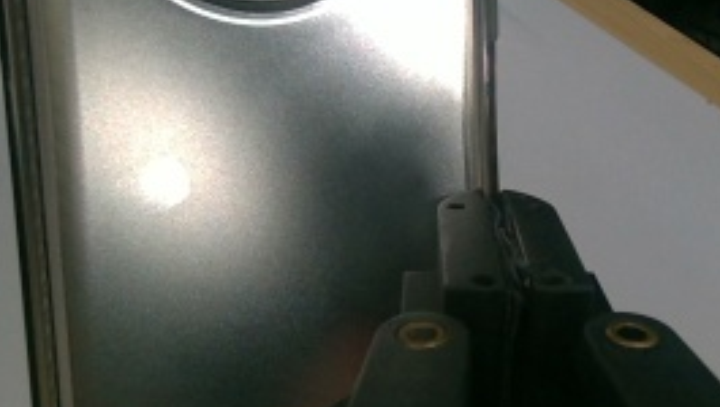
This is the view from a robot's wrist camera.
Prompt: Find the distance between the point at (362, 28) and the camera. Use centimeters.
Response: approx. 8.9 cm

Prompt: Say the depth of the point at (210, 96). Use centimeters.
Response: approx. 8.9 cm

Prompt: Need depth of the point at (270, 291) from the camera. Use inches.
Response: approx. 3.6 in

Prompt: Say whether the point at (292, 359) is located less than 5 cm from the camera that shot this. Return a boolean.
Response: false

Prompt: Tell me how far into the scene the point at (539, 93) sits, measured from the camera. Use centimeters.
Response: approx. 33.8 cm

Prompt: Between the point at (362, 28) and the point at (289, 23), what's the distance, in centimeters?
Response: approx. 1.1 cm

